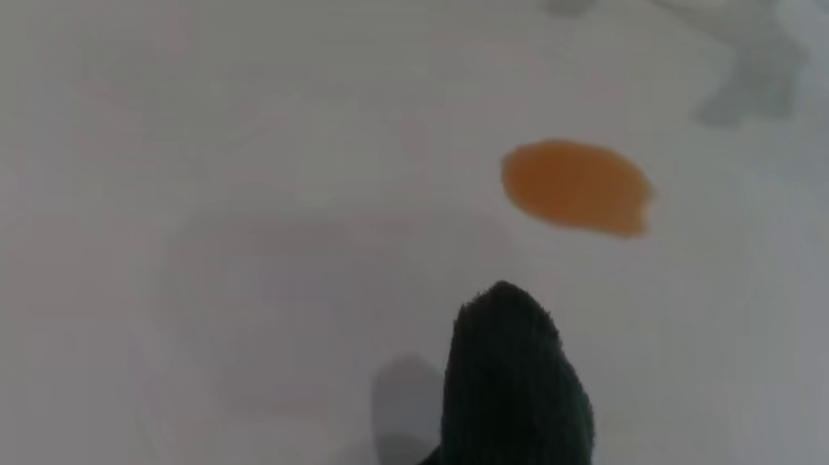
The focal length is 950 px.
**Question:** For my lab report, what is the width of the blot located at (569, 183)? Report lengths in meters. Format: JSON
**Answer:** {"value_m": 0.047}

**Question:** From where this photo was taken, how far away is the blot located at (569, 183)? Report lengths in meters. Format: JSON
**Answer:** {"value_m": 0.296}

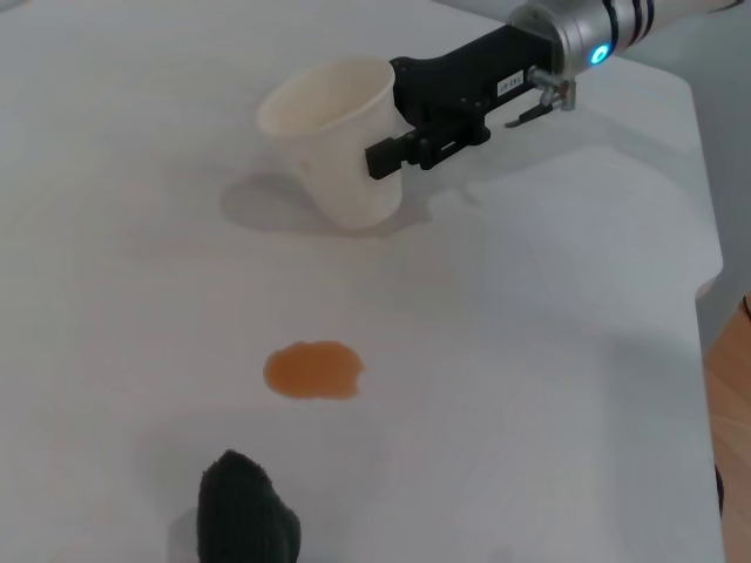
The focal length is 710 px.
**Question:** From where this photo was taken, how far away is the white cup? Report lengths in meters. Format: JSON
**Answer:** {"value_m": 0.418}

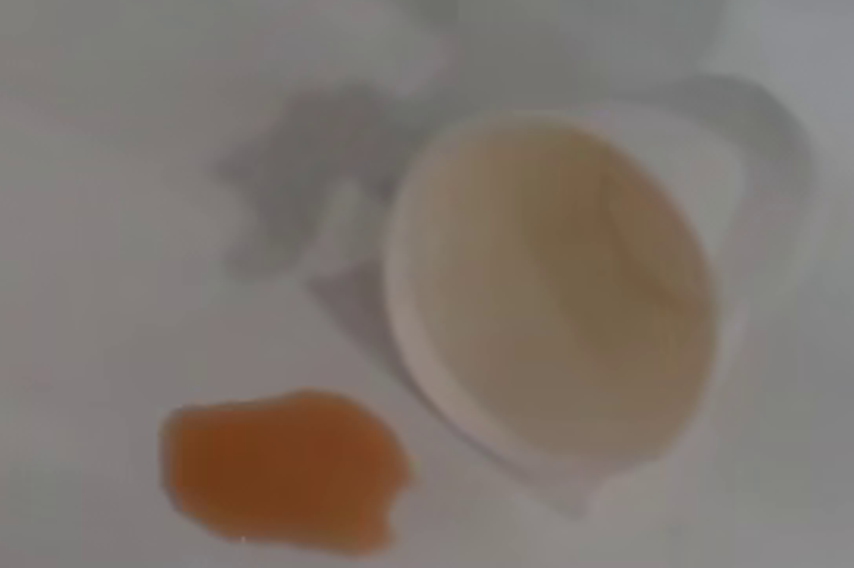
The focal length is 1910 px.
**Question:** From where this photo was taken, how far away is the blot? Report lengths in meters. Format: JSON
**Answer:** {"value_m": 0.350}

